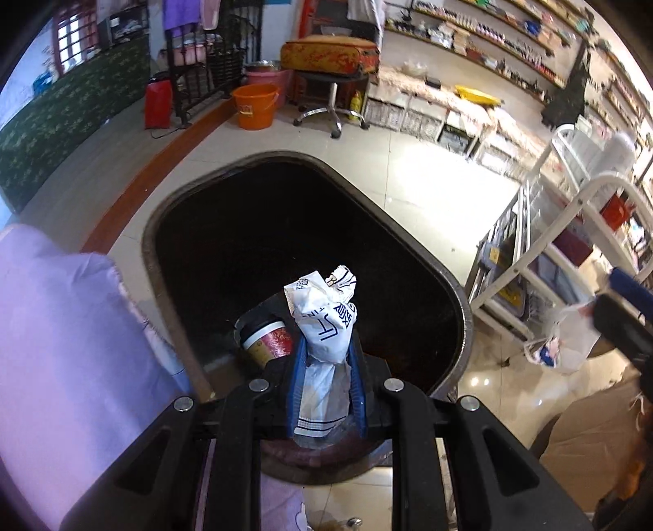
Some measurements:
Say whether the red paper cup at (x=267, y=343) sits closer to the lens than the open dark trash bin at (x=449, y=286) does. True or false?
=> False
Say whether the surface at (x=300, y=209) sits closer to the lens than the surface at (x=182, y=145) does. True or false?
=> True
Say whether the surface at (x=293, y=383) sits closer to the lens than the surface at (x=510, y=298) does. True or false?
=> True
Say whether the surface at (x=466, y=283) sits closer to the lens than the surface at (x=322, y=218) does. True or false?
=> False
How far is the surface at (x=195, y=171) from me, looking through this camera, in inches? No need to be exact.
=> 43
In three-dimensional space, how far apart are the red paper cup at (x=267, y=343) and the open dark trash bin at (x=449, y=286), in inches? No need to be exact.
=> 11
